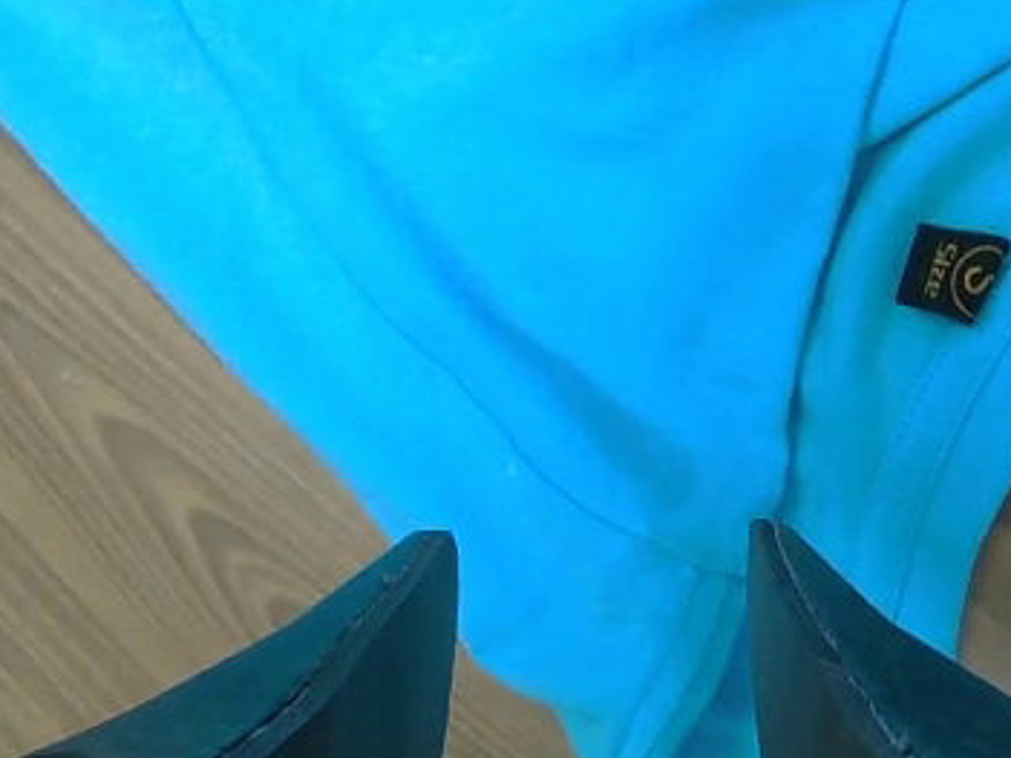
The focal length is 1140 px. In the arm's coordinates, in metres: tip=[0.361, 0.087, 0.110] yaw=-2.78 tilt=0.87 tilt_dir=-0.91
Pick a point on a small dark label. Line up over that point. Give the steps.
Small dark label: pixel (951, 269)
Where the gripper would land: (743, 486)
Error right in the picture ≈ 0.040 m
Error up in the picture ≈ 0.040 m
Picture right, in the arm's axes = (cos(yaw), sin(yaw)) = (cos(-2.78), sin(-2.78)) = (-0.935, -0.354)
Picture up, in the arm's axes = (-sin(yaw), cos(yaw)) = (0.354, -0.935)
Move = error right × picture right + error up × picture up = 0.040 × (-0.935, -0.354) + 0.040 × (0.354, -0.935) = (-0.023, -0.052) m
Goal = tip + move = (0.361, 0.087) + (-0.023, -0.052) = (0.338, 0.035) m
Distance to move = √((-0.023)² + (-0.052)²) = 0.057 m
Lined up to begin with (within 0.02 m)? 0.057 ≥ 0.02, so no
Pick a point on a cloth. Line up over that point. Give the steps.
Cloth: pixel (522, 67)
Where the gripper would land: (743, 486)
Error right in the picture ≈ -0.042 m
Error up in the picture ≈ 0.082 m
Picture right, in the arm's axes = (cos(yaw), sin(yaw)) = (cos(-2.78), sin(-2.78)) = (-0.935, -0.354)
Picture up, in the arm's axes = (-sin(yaw), cos(yaw)) = (0.354, -0.935)
Move = error right × picture right + error up × picture up = -0.042 × (-0.935, -0.354) + 0.082 × (0.354, -0.935) = (0.068, -0.062) m
Goal = tip + move = (0.361, 0.087) + (0.068, -0.062) = (0.429, 0.025) m
Distance to move = √(0.068² + (-0.062)²) = 0.092 m
Lined up to begin with (within 0.02 m)? 0.092 ≥ 0.02, so no
